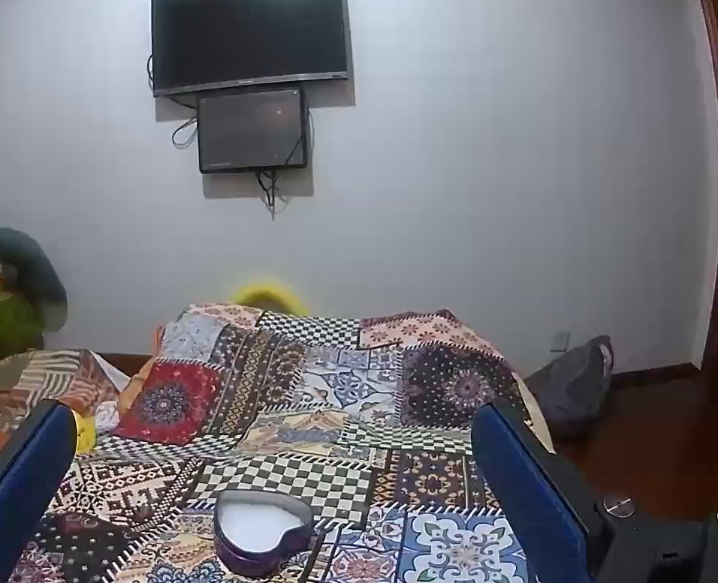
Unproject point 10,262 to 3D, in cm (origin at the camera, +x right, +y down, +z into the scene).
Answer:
(-136.2, -10.5, 145.3)

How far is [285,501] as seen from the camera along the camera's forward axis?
0.44m

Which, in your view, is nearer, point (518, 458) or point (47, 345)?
point (518, 458)

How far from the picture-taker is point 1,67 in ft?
4.82

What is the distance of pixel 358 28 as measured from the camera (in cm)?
152.7

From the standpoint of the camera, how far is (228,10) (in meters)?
1.43

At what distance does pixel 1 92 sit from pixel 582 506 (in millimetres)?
2367

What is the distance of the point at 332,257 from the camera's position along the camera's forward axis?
68.68 inches

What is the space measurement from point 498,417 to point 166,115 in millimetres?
1803

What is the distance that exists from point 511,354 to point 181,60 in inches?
68.60

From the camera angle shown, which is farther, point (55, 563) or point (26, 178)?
point (26, 178)

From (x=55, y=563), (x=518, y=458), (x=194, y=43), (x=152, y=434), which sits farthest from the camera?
(x=194, y=43)

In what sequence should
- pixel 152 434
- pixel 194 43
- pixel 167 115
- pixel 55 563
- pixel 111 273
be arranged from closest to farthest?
pixel 55 563, pixel 152 434, pixel 194 43, pixel 167 115, pixel 111 273

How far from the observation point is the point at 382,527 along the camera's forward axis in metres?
0.45

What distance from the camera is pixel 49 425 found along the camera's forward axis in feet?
0.28

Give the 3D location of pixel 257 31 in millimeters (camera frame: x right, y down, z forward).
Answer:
(-332, -939, 1454)

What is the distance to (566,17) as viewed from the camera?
4.979 feet

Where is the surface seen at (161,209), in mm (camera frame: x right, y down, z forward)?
(-765, -321, 1673)

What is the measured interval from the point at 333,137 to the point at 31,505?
1.67 m

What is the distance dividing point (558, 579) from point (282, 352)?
91.5 cm

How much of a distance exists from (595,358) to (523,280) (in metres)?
0.43

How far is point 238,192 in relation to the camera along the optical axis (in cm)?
166.9
